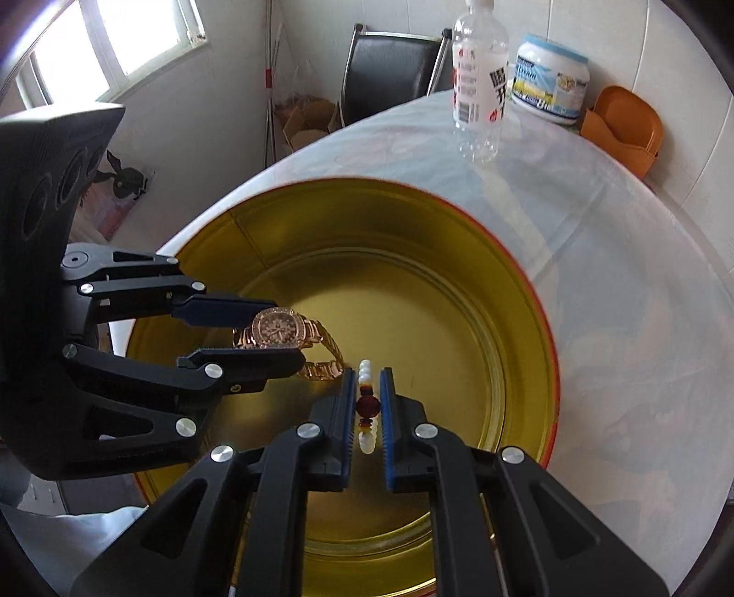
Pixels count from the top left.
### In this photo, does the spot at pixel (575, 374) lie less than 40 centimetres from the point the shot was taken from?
yes

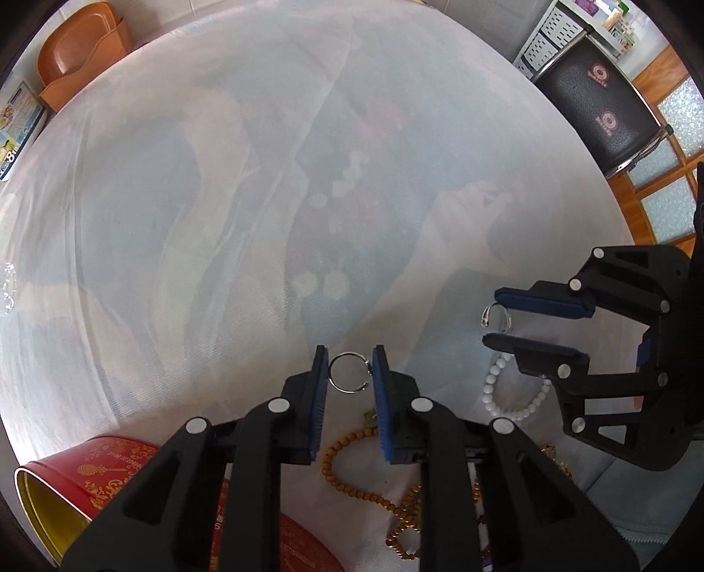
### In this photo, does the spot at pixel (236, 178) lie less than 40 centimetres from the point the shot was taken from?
yes

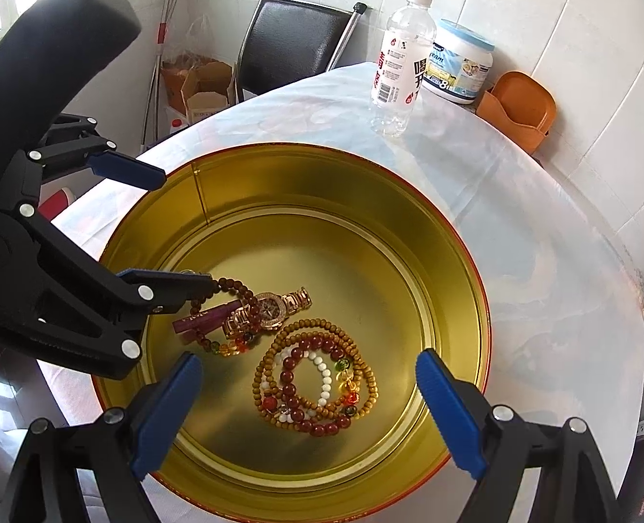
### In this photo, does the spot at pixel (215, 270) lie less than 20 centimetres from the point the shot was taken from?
no

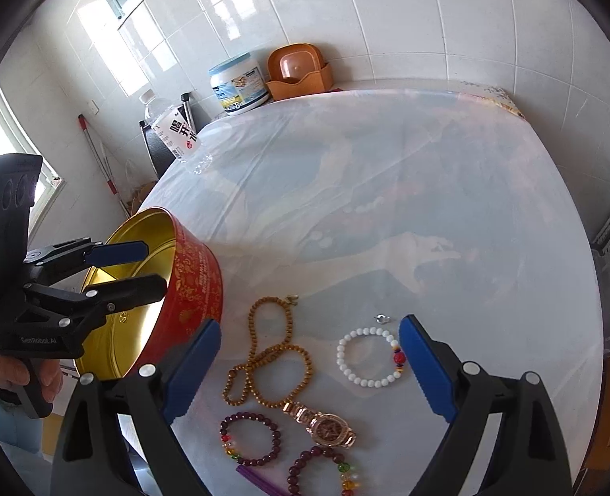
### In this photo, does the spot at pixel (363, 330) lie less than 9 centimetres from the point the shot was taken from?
no

